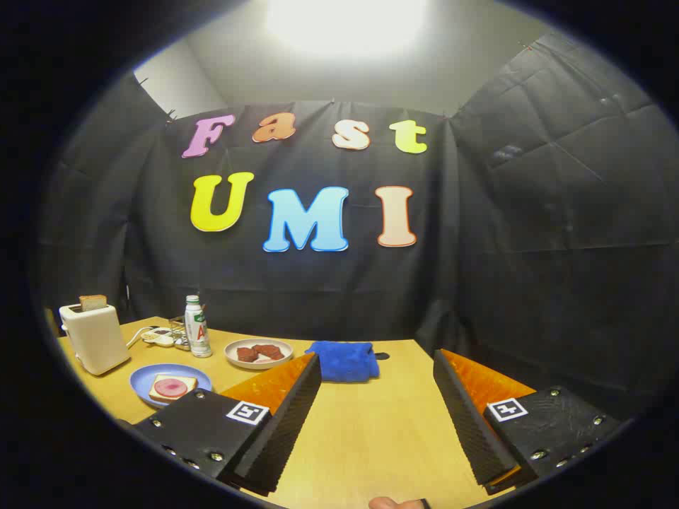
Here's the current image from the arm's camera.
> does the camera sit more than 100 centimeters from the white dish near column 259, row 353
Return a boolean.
false
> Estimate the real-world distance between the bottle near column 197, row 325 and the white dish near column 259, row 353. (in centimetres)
20.2
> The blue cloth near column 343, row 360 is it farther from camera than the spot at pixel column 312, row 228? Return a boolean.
false
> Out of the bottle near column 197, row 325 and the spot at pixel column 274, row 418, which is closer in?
spot at pixel column 274, row 418
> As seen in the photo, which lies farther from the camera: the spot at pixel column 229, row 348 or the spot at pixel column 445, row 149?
spot at pixel column 445, row 149
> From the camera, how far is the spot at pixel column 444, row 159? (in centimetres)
99.1
